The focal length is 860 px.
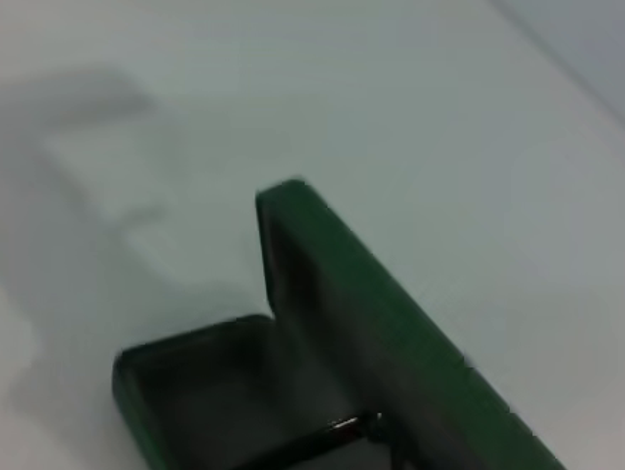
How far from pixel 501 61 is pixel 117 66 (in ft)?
0.75

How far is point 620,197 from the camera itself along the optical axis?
1.439 feet

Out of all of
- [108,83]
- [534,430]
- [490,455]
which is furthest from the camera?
[108,83]

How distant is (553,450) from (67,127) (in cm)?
24.3

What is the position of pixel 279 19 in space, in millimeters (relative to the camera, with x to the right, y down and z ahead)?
(-19, -124, 501)

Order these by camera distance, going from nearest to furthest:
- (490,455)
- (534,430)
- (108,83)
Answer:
(490,455), (534,430), (108,83)

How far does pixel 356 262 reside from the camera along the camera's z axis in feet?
0.82

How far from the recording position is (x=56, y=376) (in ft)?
0.93

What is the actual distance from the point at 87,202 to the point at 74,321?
0.07 m

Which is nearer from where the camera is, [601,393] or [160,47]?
[601,393]

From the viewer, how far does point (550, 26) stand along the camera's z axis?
0.53m

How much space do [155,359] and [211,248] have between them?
71mm

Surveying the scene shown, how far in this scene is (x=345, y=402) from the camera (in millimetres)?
284

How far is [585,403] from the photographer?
0.33 metres

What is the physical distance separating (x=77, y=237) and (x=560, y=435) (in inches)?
7.70

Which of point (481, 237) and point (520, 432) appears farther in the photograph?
point (481, 237)

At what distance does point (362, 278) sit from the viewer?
24.7cm

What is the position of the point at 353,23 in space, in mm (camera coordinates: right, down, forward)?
(24, -126, 518)

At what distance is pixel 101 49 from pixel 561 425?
0.926 ft

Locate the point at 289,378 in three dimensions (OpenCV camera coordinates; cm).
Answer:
(-0.8, 4.9, 29.5)

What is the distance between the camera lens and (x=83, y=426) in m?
0.27

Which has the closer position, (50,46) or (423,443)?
(423,443)

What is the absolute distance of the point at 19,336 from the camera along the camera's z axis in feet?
0.96
